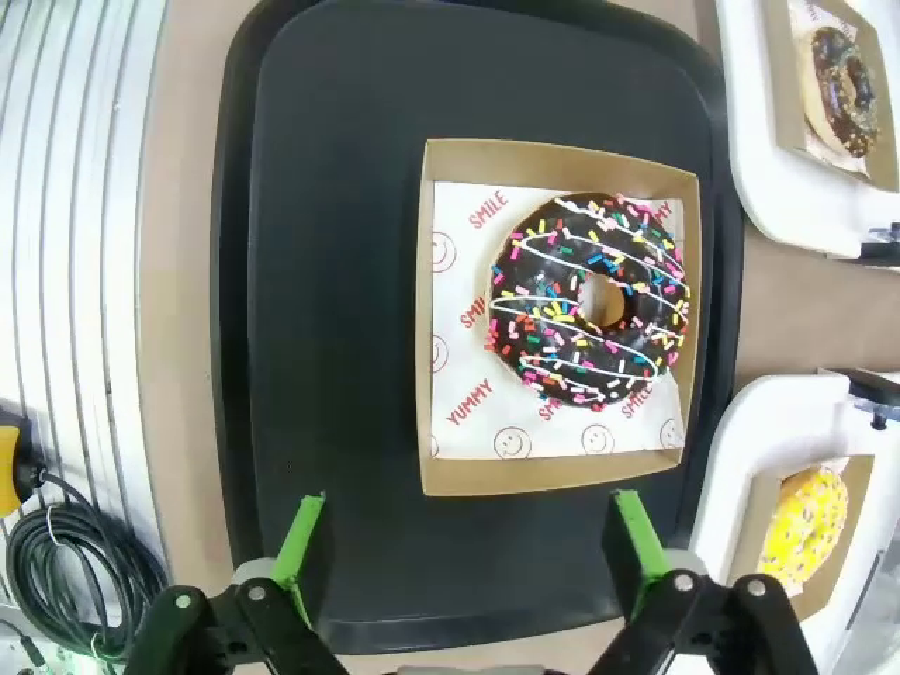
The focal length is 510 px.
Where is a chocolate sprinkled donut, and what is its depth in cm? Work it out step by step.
Position in the image: (582, 364)
Edge pixels: (570, 403), (609, 196)
Apparent size = sqrt((609 - 570)^2 + (403 - 196)^2) = 211 px
Physical size: about 8.9 cm
Depth = focal length * physical size / apparent size = 510 * 8.9 / 211 = 21.5 cm
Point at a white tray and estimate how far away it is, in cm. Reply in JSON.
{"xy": [802, 203], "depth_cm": 24.7}
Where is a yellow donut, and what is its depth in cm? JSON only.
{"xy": [810, 516], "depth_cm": 26.0}
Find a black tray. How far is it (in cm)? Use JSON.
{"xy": [339, 87], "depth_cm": 20.6}
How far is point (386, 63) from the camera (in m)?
0.208
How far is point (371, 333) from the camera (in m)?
0.226
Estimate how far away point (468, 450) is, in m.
0.233
